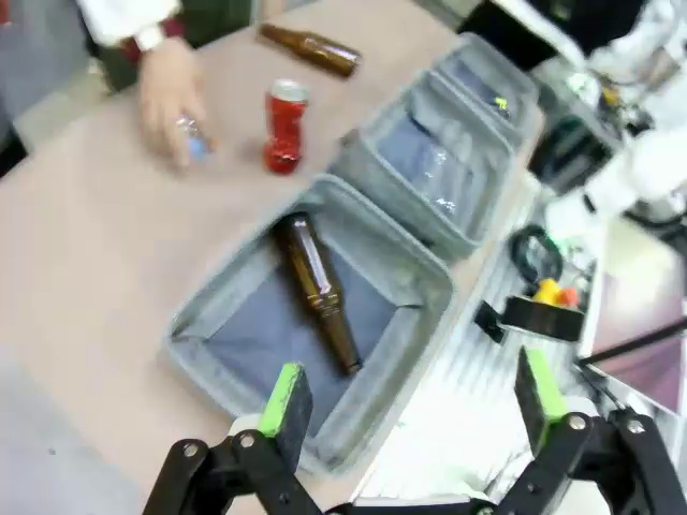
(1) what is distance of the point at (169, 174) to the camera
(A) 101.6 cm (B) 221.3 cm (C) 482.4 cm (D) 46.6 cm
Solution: D
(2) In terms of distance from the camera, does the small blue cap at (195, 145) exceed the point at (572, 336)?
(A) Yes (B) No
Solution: B
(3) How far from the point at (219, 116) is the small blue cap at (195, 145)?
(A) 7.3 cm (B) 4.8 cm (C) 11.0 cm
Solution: C
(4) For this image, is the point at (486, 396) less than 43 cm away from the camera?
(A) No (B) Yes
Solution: A
